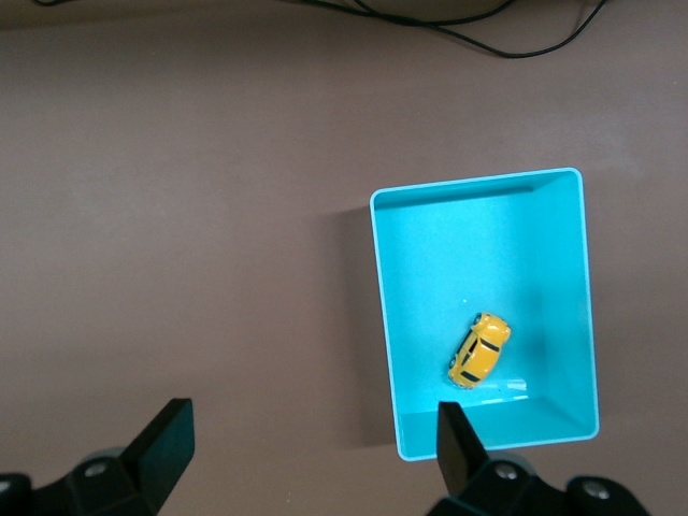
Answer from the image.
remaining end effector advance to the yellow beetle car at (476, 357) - 38 cm
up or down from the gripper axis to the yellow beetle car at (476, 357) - down
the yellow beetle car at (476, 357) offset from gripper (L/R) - 19 cm to the right
